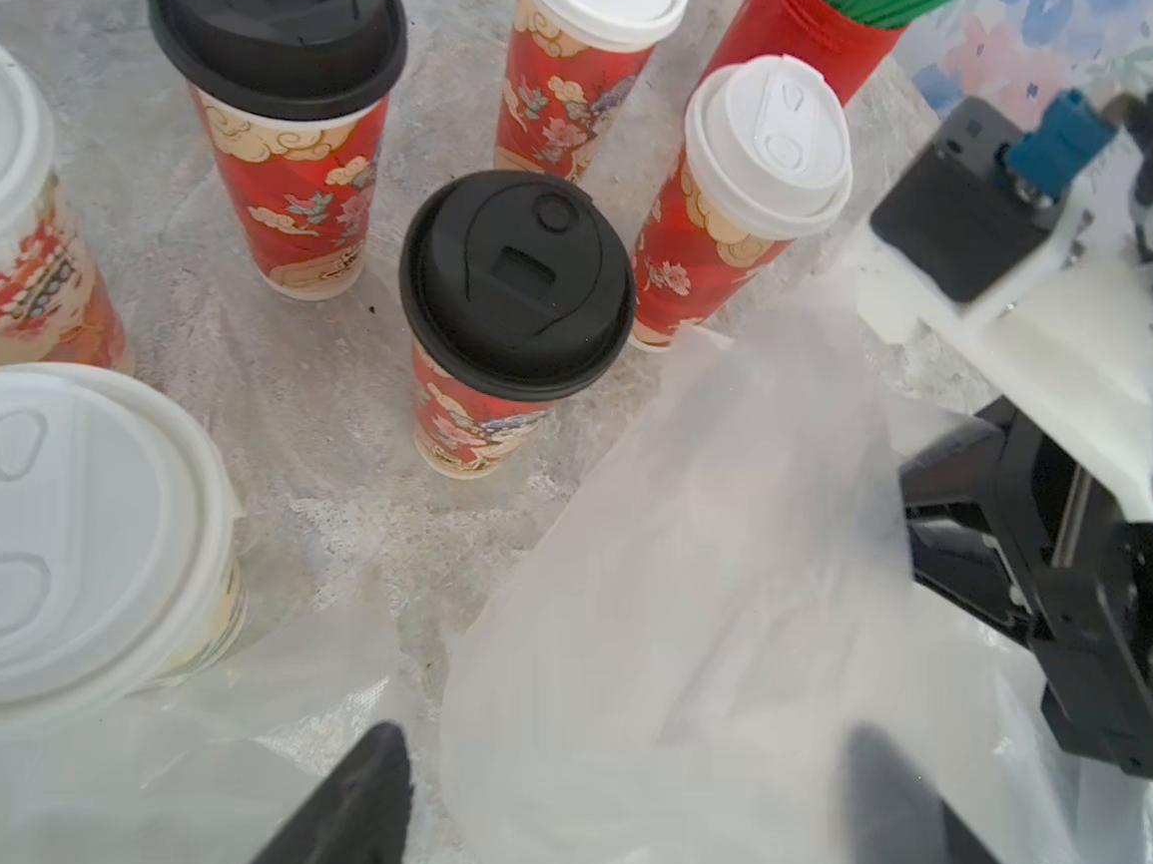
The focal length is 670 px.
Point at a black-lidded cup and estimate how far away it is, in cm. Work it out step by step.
Location: (281, 20)
Opposite edges: (205, 127), (406, 39)
Apparent span = √((406 − 205)² + (127 − 39)²) = 219 px
True span ≈ 8.4 cm
Depth = focal length × true span / apparent span = 670 × 8.4 / 219 = 25.7 cm
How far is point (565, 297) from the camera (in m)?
0.24
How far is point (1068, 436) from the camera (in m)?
0.15
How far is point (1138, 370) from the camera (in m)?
0.15
